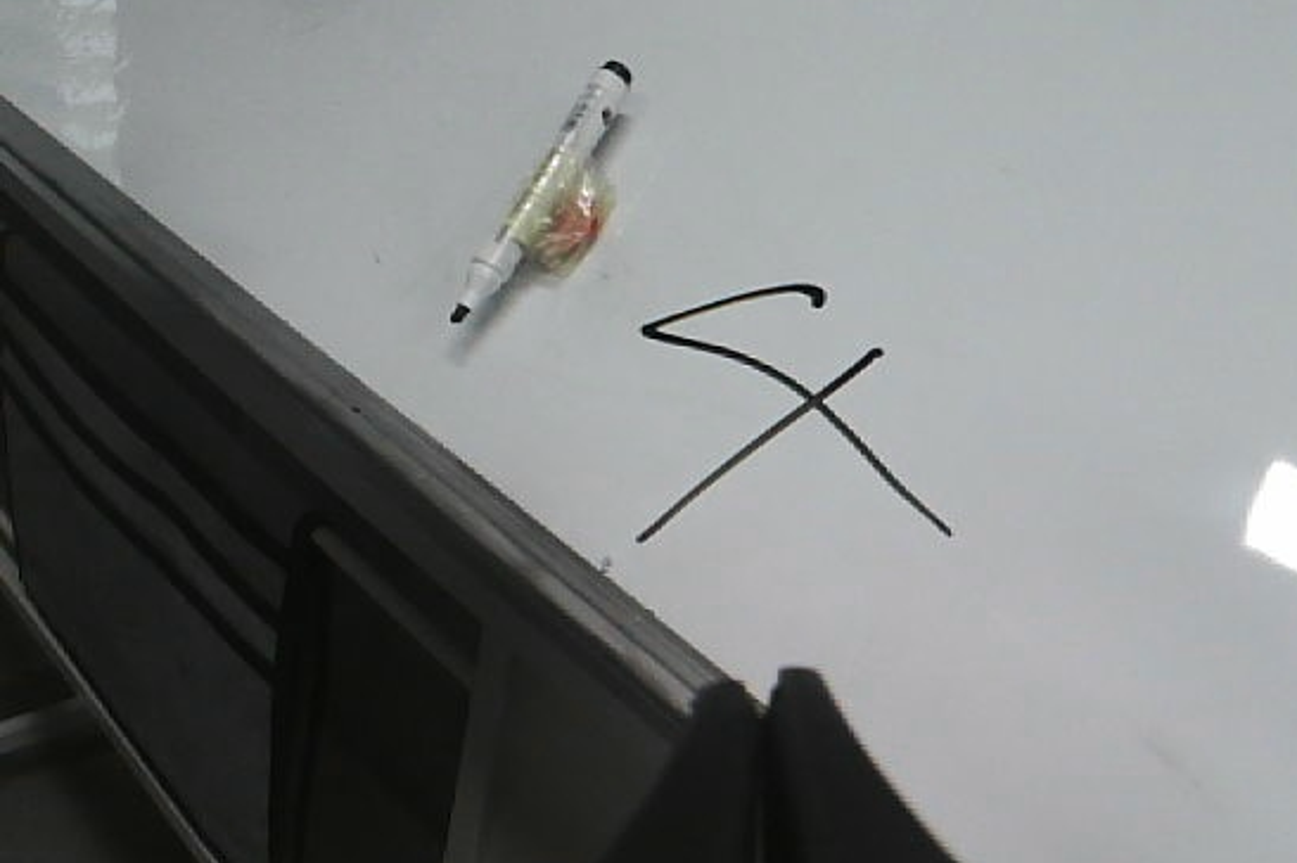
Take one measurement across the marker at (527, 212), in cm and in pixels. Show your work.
Physical size ≈ 13.1 cm
Opposite edges: (455, 324), (625, 64)
Size in the image = √((625 - 455)² + (324 - 64)²) = 311 px
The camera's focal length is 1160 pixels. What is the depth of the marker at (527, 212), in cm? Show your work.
Depth = focal length · physical size / size in the image = 1160 · 13.1 / 311 = 48.9 cm
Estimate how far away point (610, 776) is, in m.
0.461
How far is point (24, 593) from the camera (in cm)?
91.1
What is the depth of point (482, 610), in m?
0.446
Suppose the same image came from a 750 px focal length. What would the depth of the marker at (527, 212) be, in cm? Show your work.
Depth = focal length · physical size / size in the image = 750 · 13.1 / 311 = 31.6 cm
